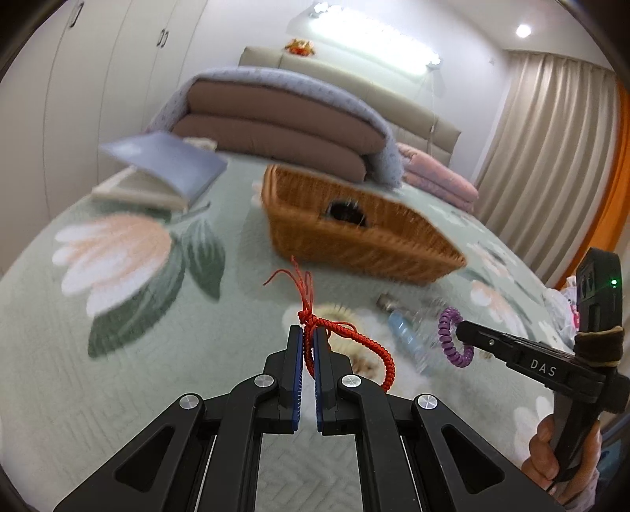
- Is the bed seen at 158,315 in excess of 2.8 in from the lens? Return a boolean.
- True
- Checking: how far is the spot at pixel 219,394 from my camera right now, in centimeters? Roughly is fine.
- Roughly 13 cm.
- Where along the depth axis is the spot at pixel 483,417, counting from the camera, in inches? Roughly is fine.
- Approximately 6 in.
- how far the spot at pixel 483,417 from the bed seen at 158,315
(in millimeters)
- ~312 mm
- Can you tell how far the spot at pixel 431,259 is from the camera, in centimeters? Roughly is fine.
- I'd say 26 cm.
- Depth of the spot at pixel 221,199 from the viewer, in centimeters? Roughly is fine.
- Roughly 35 cm from the viewpoint.
